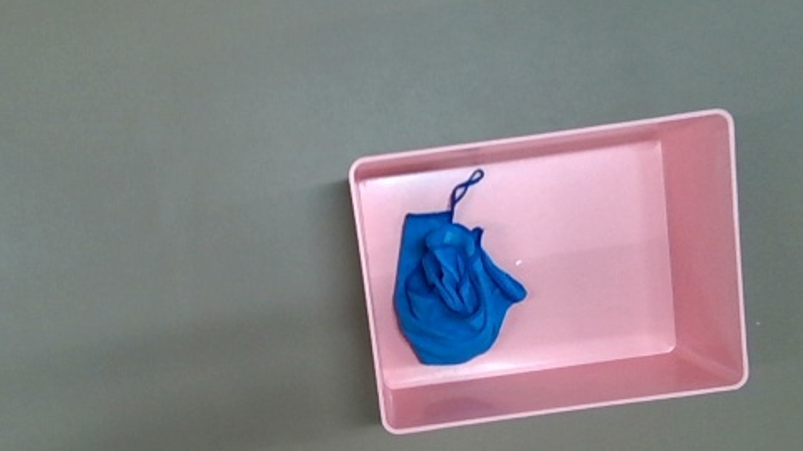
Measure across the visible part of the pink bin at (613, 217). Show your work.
Actual size ≈ 33.0 cm
Edges: (365, 297), (737, 247)
Size in the image = √((737 − 365)² + (297 − 247)²) = 375 px
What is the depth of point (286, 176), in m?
0.64
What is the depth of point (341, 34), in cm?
62.0
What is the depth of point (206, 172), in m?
0.64
